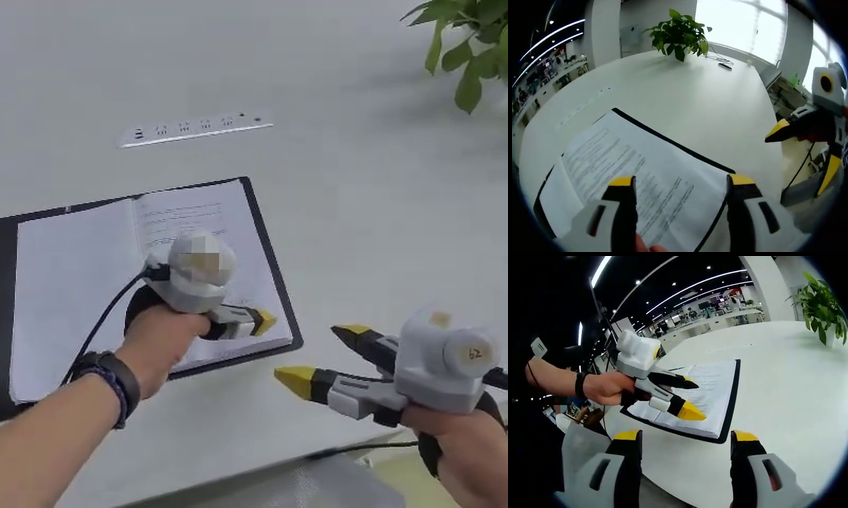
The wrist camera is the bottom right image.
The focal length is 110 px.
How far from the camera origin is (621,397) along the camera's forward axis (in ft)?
0.638

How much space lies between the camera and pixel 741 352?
16.52 inches

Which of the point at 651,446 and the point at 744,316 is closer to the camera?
the point at 651,446

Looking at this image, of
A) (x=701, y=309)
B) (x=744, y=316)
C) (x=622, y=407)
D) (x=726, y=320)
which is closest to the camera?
(x=622, y=407)

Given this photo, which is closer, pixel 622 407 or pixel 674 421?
pixel 674 421

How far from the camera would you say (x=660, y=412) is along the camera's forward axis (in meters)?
0.314

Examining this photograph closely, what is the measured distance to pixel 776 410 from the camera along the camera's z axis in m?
0.165

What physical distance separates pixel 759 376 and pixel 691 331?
3085mm

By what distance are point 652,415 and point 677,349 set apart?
0.746 metres

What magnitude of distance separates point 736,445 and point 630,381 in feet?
0.584

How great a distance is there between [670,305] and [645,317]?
4.731 feet

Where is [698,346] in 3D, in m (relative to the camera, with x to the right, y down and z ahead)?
(0.101, -0.267, 0.747)

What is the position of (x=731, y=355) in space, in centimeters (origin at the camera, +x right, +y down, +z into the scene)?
(20.4, -12.7, 43.5)

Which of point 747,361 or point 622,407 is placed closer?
point 747,361

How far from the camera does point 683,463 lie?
0.565ft

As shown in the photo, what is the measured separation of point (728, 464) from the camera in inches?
5.44

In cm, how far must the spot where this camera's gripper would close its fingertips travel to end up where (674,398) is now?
7.0

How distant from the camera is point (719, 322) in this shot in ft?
6.511

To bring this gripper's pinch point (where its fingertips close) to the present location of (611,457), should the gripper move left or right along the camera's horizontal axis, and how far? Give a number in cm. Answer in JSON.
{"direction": "left", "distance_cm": 5.1}

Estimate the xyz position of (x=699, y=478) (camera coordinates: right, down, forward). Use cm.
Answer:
(2.6, 15.9, 13.6)

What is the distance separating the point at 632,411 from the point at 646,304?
17.869 feet

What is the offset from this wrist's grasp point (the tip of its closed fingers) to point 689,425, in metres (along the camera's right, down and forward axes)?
(0.007, 0.025, 0.096)

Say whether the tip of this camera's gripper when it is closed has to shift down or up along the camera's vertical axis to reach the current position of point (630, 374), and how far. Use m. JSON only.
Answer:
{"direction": "up", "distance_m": 0.079}

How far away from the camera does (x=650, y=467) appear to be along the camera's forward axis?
0.605ft

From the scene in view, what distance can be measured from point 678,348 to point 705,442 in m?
0.895

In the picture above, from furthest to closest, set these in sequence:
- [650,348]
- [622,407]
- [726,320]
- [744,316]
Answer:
1. [744,316]
2. [726,320]
3. [622,407]
4. [650,348]

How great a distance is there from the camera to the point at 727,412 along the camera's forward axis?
226mm
